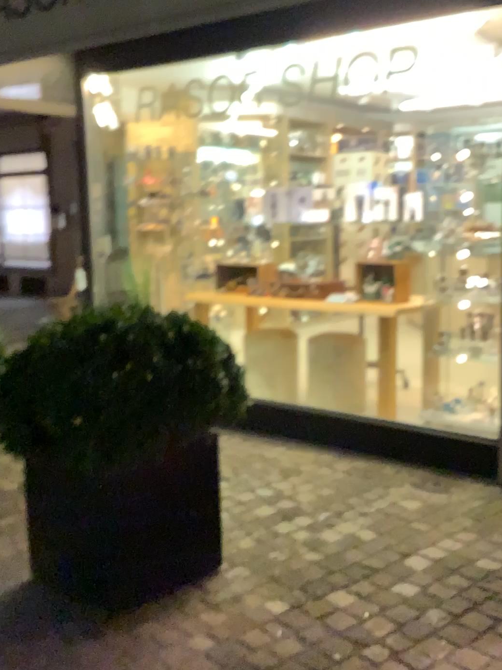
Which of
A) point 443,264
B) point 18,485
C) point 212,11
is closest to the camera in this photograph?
point 18,485

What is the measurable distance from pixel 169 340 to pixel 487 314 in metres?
2.47

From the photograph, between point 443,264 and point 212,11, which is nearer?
point 212,11

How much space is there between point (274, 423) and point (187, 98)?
2.04 meters

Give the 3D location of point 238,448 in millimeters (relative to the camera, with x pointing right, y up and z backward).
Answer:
(-69, -620, -4273)

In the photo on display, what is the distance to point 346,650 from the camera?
2.28 metres

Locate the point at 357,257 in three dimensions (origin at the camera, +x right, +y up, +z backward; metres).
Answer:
(0.68, 0.50, -4.91)

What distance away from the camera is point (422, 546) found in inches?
116

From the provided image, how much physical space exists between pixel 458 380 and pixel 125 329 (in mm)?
2744

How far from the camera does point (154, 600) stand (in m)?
2.63

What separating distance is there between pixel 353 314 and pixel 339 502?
5.31 ft

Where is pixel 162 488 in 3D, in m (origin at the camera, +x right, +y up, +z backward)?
(-0.30, -0.52, -2.67)

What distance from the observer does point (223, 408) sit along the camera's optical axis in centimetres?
267

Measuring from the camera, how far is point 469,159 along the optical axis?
448 centimetres

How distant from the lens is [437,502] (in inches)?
132

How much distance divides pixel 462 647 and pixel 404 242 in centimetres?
300

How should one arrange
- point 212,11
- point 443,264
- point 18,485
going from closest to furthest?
point 18,485 → point 212,11 → point 443,264

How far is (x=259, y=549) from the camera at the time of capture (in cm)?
300

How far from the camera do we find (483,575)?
2.69 metres

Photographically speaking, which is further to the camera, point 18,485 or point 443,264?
point 443,264

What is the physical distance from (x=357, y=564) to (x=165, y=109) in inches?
124

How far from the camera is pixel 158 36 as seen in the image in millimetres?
4665
